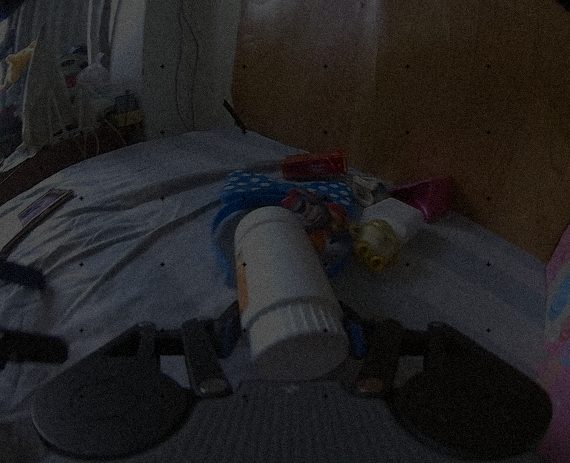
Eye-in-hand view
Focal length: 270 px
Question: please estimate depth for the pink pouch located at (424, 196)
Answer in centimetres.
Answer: 29.4

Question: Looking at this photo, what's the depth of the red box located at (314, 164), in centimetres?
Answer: 33.3

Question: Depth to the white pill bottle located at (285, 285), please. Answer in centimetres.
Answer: 10.3

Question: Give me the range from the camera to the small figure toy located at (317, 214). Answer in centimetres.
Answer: 18.9

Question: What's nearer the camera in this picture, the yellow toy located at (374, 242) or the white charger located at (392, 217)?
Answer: yellow toy

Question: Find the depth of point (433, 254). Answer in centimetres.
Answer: 23.4

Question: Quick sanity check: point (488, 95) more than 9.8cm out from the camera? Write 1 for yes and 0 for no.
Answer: 1

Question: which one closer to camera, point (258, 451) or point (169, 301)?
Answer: point (258, 451)

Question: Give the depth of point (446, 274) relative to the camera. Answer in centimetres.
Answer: 20.9

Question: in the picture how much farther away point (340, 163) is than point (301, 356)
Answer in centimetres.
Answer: 23.4

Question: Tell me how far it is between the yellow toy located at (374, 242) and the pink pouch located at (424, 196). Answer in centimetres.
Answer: 15.2

